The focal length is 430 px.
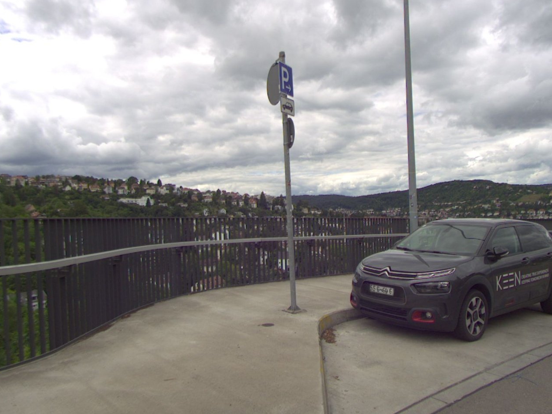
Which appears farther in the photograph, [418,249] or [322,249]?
[322,249]

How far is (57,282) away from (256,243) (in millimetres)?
4658

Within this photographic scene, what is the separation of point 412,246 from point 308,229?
11.1 feet

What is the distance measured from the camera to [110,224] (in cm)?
555

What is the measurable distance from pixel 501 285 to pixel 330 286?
3.10 m

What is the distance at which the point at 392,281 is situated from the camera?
18.0 feet

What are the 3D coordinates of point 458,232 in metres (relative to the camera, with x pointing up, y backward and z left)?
(-0.42, -7.28, -3.05)

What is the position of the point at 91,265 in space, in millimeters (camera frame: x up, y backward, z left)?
(-658, -5029, 2168)

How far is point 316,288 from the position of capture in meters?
7.87

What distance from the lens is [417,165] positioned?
480 inches

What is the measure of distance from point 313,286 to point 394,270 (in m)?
2.74

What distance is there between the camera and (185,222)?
7.40 meters

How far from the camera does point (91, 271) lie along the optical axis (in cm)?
503

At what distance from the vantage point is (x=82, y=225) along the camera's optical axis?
4868mm

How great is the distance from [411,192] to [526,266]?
20.6 feet

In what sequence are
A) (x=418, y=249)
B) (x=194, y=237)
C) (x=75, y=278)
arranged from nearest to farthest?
(x=75, y=278) < (x=418, y=249) < (x=194, y=237)

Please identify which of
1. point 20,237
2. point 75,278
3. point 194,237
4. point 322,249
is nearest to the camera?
point 20,237

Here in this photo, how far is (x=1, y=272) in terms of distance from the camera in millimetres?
3614

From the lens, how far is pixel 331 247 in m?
10.0

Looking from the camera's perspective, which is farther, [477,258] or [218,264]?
[218,264]

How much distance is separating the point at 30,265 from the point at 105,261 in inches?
63.6

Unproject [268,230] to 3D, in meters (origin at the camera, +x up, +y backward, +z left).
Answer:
(-0.46, -8.75, 0.16)
